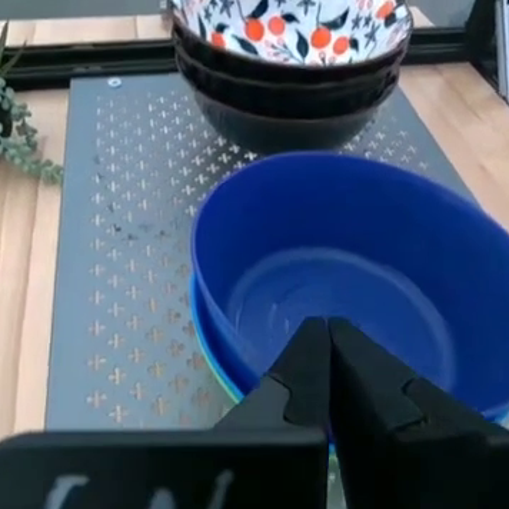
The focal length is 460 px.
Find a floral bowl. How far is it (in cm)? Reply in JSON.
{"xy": [285, 33], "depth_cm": 28.1}
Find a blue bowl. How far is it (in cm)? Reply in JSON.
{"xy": [332, 236], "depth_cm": 20.4}
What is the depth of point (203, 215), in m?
0.159
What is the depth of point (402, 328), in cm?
19.0
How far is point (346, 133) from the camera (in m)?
0.234
